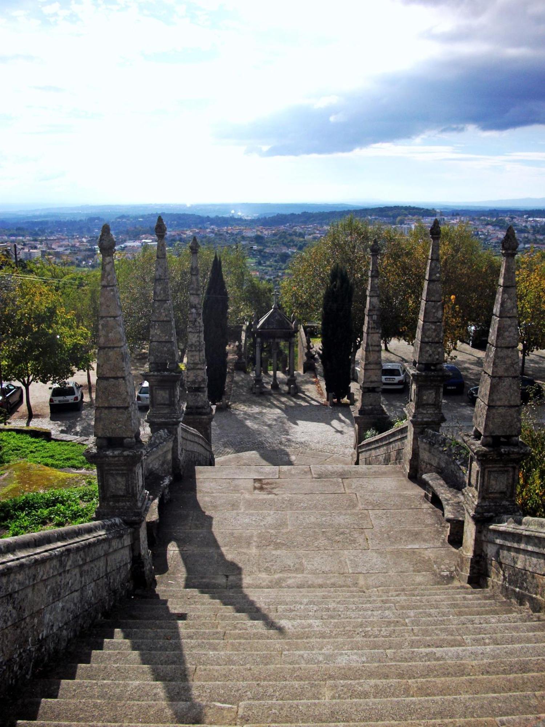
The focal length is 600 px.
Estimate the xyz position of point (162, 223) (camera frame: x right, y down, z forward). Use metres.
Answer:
(-1.90, -2.44, 10.45)

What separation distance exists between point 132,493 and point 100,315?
226 centimetres

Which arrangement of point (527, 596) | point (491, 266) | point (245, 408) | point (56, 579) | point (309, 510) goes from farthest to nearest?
point (491, 266) > point (245, 408) > point (309, 510) > point (527, 596) > point (56, 579)

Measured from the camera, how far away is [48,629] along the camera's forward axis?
18.1ft

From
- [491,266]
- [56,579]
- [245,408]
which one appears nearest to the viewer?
[56,579]

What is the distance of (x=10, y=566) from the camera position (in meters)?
4.96

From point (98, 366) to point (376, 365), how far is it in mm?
8336

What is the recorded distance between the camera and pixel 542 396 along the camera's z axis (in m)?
24.2

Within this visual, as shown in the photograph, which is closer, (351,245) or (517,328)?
(517,328)

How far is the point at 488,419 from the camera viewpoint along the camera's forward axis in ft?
24.1

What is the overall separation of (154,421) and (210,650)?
20.4ft

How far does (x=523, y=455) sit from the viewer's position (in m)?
7.44

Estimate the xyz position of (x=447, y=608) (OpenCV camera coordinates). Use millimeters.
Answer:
(1977, 2775, 6809)

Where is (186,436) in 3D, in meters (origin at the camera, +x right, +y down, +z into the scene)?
(-1.81, 1.54, 12.65)

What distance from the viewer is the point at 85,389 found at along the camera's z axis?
3247 cm

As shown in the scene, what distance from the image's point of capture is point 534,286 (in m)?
28.4

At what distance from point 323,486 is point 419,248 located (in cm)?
2165

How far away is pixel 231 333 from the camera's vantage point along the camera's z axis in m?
39.5

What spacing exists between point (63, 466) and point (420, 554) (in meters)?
9.78

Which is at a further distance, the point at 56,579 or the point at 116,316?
the point at 116,316

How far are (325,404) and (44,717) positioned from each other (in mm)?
24160

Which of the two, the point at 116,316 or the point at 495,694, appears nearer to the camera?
the point at 495,694

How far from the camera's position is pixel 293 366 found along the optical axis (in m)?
30.1
